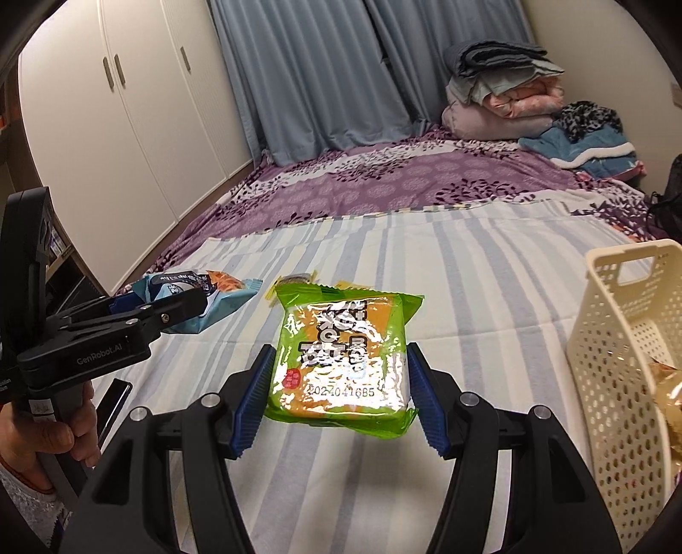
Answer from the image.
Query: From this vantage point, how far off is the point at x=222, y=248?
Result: approx. 0.759 m
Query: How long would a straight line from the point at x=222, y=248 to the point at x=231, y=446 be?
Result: approx. 0.793 m
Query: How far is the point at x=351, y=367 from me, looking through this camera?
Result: approx. 0.101 m
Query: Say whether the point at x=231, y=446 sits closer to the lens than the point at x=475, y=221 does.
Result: yes
